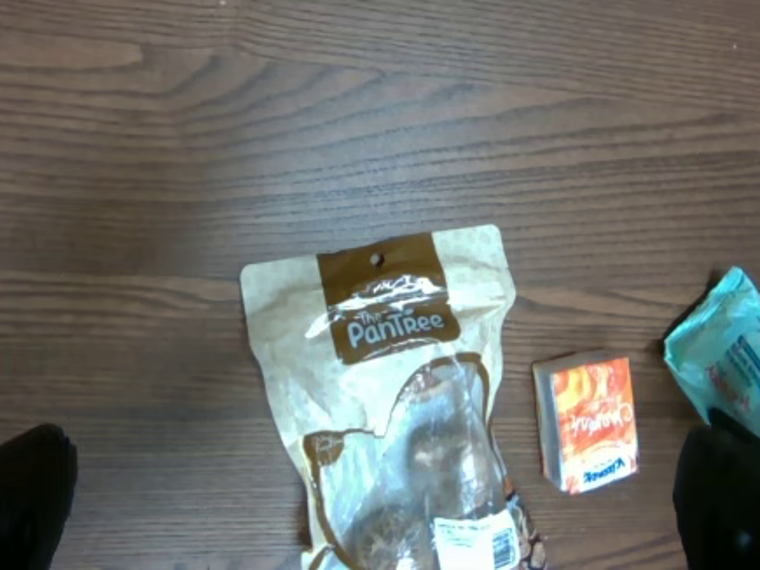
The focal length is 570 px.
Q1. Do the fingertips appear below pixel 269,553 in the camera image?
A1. No

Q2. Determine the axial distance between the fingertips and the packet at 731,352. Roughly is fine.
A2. ~22 cm

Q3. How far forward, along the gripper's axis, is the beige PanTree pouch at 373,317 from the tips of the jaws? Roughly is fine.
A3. ~19 cm

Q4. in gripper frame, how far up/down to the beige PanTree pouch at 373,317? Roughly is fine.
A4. Down by 9 cm

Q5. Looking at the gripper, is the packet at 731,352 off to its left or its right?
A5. Right

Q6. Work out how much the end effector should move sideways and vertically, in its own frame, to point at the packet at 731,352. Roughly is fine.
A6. Right by 23 cm, down by 14 cm

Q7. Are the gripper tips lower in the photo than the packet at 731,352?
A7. Yes

